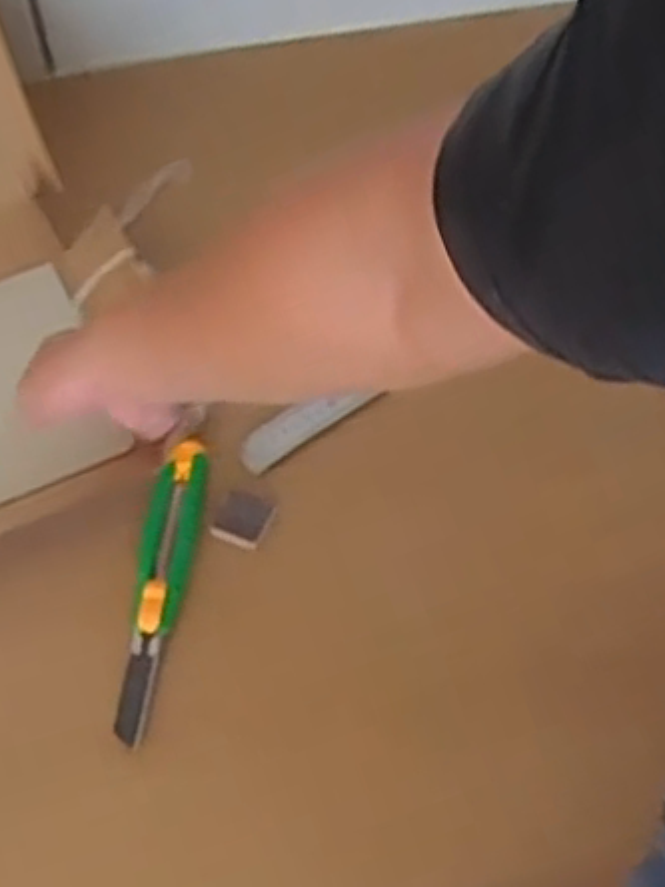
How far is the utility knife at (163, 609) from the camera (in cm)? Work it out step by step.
Edges: (190, 433), (127, 746)
Actual span across the line of sight ≈ 20.6 cm
Span in the image = √((190 - 127)² + (746 - 433)²) = 319 px
Focal length ≈ 1140 px
Depth = focal length × actual span / span in the image = 1140 × 20.6 / 319 = 73.6 cm
